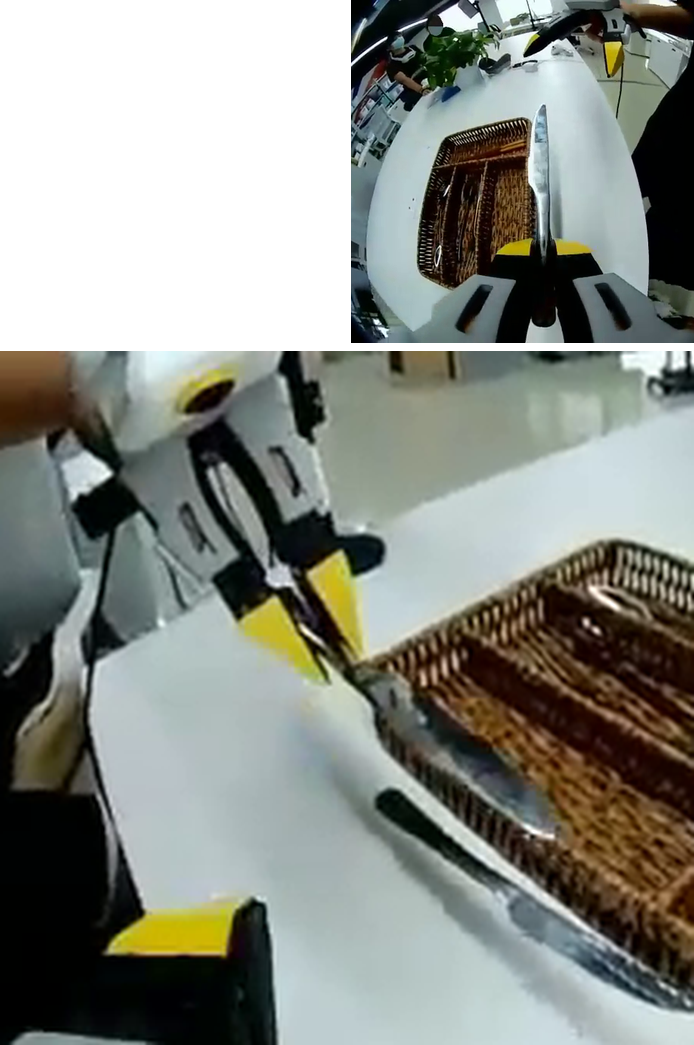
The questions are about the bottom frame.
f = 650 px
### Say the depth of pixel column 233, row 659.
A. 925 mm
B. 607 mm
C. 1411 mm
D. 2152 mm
B

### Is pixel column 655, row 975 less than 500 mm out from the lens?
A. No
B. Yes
B

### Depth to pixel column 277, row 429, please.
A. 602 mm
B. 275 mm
B

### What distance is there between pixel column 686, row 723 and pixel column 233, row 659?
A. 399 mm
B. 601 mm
A

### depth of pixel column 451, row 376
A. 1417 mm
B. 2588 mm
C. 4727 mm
C

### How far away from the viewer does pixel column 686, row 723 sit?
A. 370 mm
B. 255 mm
A

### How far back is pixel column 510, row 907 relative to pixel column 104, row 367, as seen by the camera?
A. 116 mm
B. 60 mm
A

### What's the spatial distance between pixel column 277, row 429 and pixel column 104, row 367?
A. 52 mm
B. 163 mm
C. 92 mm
C

